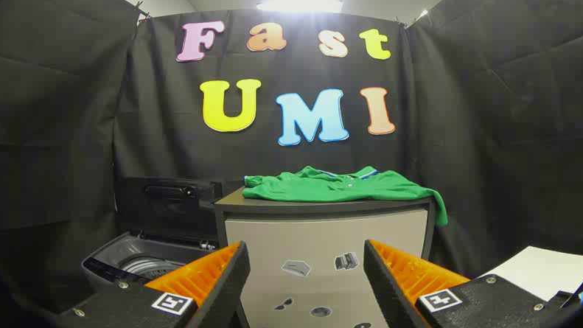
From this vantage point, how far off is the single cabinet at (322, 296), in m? 0.419 m
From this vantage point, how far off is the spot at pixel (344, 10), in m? 2.476 m
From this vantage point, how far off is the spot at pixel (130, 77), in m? 1.020 m
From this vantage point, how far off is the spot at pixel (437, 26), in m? 0.929 m
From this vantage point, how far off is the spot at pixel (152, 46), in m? 1.087 m
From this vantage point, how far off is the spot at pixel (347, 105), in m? 1.194 m
